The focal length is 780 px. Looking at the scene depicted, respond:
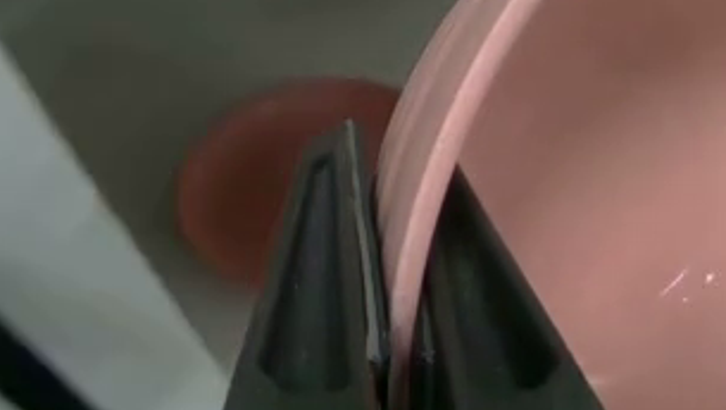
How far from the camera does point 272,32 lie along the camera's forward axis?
0.573m

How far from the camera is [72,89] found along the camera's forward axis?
0.557 metres

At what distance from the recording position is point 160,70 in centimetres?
56.1

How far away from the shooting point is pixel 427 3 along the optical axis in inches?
22.58

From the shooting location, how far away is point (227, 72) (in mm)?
550

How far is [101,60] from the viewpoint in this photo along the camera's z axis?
57.6 centimetres
